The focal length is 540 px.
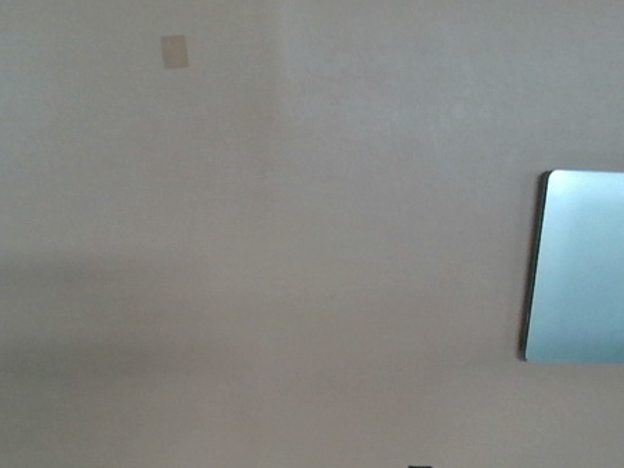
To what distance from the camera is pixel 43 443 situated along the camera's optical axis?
1.809ft

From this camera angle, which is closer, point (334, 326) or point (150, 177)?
point (150, 177)

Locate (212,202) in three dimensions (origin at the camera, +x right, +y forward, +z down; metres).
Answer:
(-0.101, 0.543, -0.031)

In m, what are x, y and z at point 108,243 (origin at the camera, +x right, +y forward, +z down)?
(-0.206, 0.535, 0.009)

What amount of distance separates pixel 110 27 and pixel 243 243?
0.24 metres

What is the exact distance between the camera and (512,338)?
599 mm

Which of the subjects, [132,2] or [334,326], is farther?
[334,326]

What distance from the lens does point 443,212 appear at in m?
0.57

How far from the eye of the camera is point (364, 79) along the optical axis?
1.793 ft

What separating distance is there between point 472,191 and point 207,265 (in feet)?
0.94

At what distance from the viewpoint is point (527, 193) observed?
581 millimetres

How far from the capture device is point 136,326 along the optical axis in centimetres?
54.9

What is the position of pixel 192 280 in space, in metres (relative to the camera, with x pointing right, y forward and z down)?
(-0.125, 0.550, 0.048)

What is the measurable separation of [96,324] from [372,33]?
1.327 feet

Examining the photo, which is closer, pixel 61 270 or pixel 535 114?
pixel 61 270

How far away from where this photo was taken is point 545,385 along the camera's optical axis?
611 millimetres

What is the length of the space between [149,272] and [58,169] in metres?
0.13

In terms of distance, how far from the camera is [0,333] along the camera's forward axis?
53.3 cm

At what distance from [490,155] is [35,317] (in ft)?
1.64

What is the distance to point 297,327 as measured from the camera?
0.57 meters

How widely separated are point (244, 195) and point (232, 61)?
5.11 inches
